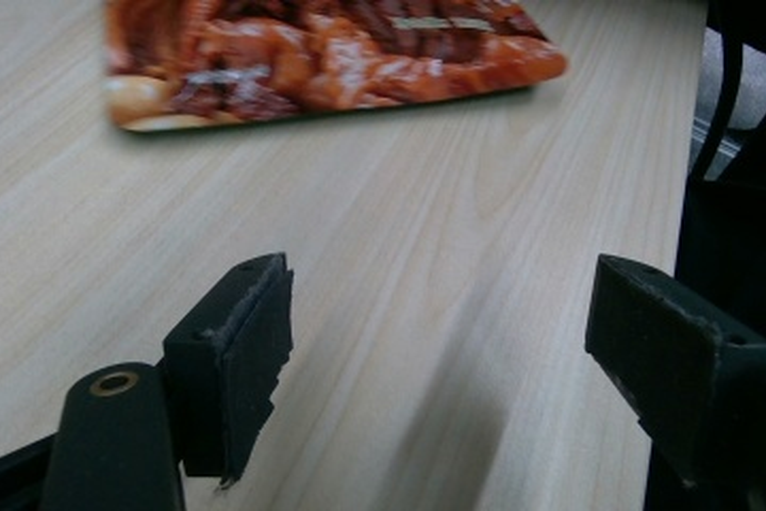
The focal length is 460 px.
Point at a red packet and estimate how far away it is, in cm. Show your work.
Pixel: (322, 52)
Edges: (107, 66), (567, 66)
Size in the image = 567 − 107 = 460 px
Real size ≈ 16.3 cm
Distance = focal length × real size / size in the image = 460 × 16.3 / 460 = 16.3 cm
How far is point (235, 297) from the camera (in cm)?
7.5
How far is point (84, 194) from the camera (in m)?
0.127
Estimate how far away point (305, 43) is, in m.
0.157
